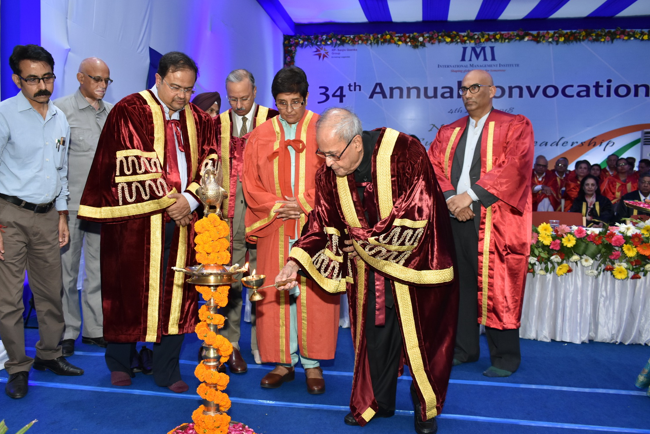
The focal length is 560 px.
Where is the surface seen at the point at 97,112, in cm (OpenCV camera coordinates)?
(-171, -79, 418)

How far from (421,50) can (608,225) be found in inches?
293

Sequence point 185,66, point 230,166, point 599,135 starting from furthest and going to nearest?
point 599,135 → point 230,166 → point 185,66

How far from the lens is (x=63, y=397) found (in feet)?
10.1

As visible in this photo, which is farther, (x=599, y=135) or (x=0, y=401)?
(x=599, y=135)

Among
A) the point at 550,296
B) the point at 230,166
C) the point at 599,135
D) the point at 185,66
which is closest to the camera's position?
the point at 185,66

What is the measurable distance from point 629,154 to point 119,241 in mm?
10670

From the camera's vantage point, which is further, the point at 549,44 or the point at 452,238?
the point at 549,44

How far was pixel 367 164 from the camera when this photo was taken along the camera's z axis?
267cm

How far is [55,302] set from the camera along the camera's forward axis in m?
3.42

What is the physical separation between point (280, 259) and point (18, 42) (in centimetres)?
279

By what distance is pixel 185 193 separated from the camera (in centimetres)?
323

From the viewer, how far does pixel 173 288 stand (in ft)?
10.8

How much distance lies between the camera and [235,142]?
3.98 metres

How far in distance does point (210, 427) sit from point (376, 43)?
407 inches

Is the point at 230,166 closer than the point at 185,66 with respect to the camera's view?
No

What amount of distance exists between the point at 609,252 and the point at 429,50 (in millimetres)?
7705

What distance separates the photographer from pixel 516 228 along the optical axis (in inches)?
154

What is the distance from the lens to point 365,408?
285 cm

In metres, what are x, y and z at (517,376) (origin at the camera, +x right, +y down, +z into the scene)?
(1.27, 1.06, 3.76)

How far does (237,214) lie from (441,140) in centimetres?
161

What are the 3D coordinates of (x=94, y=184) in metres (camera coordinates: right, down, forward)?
(-1.31, -0.19, 3.15)

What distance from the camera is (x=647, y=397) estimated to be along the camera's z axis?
3.44 meters
